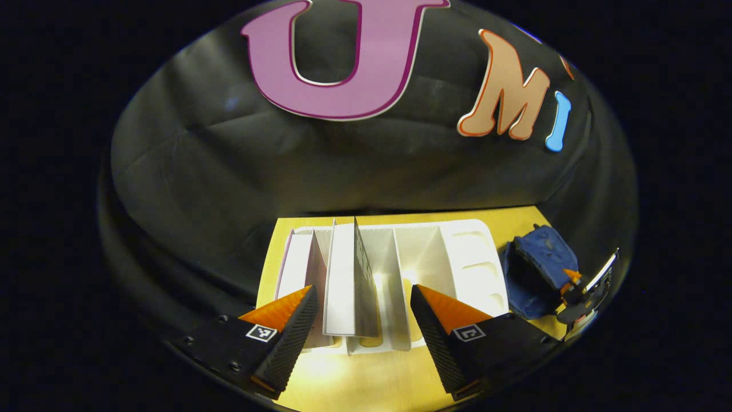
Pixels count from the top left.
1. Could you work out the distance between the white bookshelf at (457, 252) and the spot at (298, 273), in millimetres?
237 millimetres
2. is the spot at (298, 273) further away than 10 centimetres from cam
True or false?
true
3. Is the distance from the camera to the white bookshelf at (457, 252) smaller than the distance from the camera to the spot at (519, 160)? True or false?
true
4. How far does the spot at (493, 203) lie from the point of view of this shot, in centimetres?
56.8 centimetres
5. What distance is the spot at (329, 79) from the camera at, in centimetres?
18.5 centimetres
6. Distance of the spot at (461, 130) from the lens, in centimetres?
29.4 centimetres
